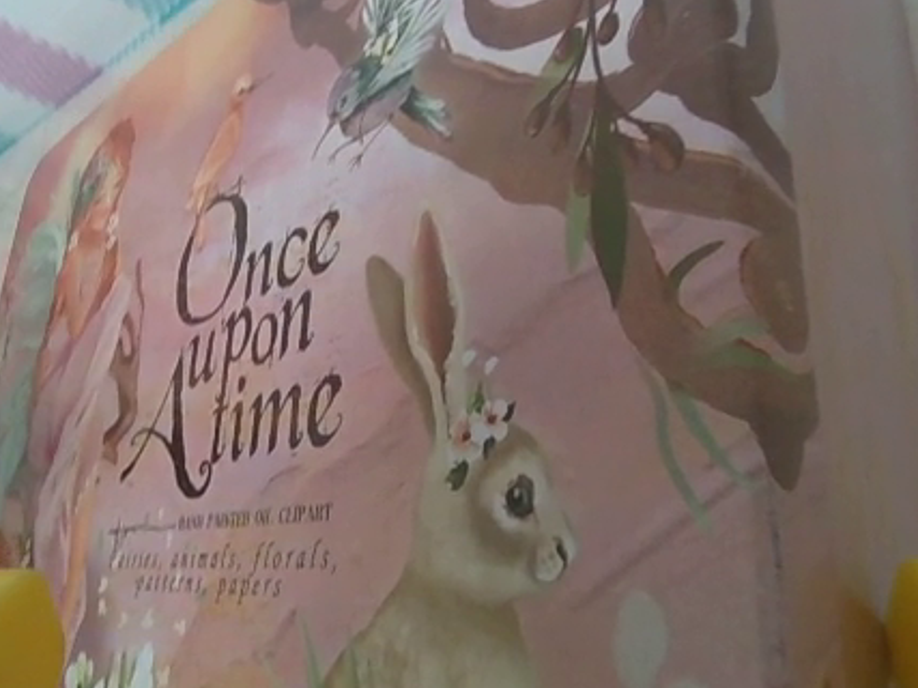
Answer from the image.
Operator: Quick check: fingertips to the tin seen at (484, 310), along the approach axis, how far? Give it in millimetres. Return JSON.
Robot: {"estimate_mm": 25}
